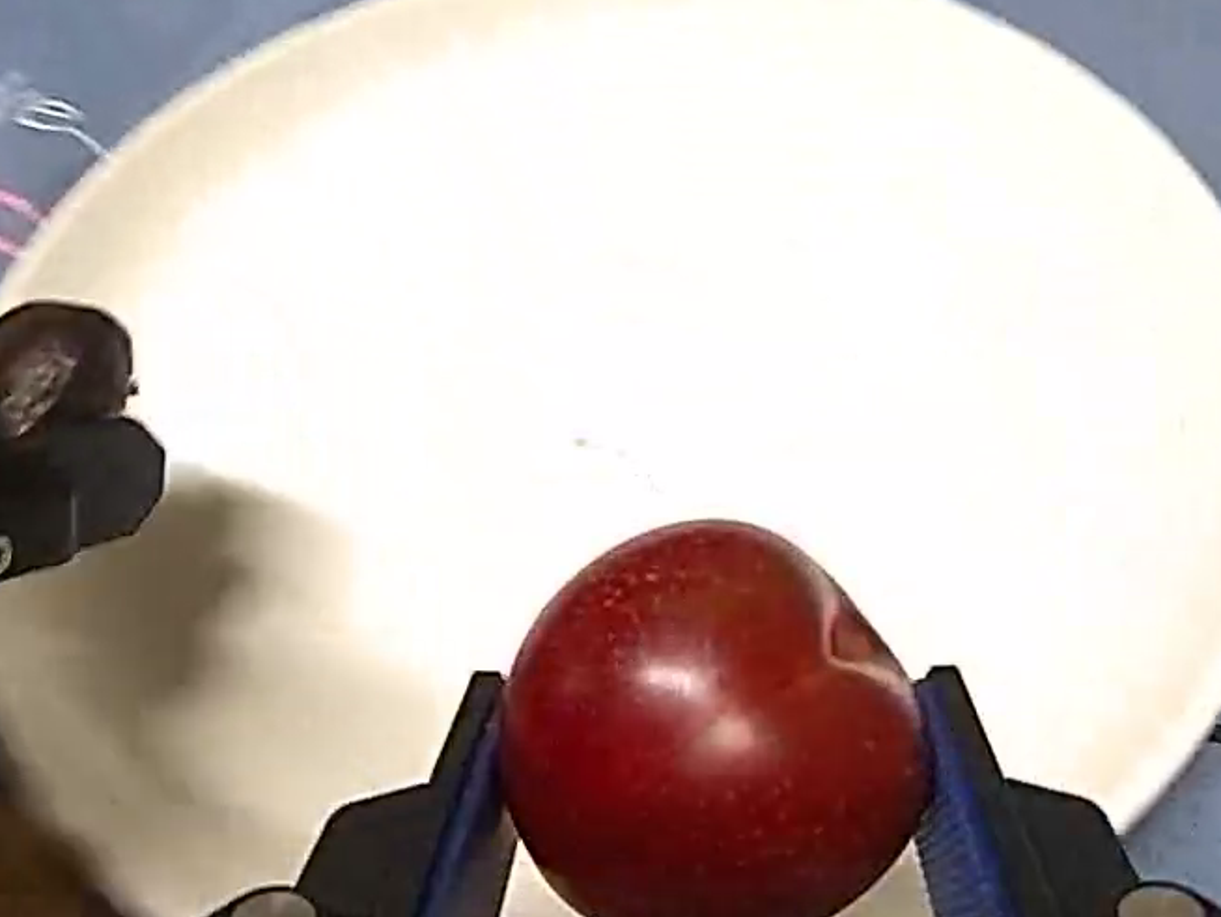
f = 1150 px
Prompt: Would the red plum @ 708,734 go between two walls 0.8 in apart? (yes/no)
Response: no

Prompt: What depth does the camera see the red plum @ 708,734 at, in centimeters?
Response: approximately 9.1 cm

